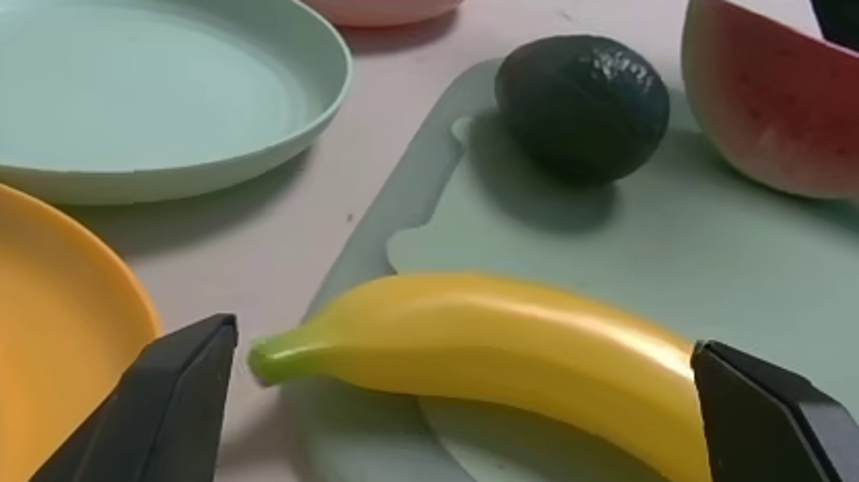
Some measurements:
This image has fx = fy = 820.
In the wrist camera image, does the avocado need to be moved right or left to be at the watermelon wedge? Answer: right
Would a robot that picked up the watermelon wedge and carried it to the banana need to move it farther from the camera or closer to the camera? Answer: closer
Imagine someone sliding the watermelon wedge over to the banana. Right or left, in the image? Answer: left
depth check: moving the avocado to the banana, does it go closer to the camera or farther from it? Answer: closer
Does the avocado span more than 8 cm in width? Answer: no
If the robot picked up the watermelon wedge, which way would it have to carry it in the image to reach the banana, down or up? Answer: down
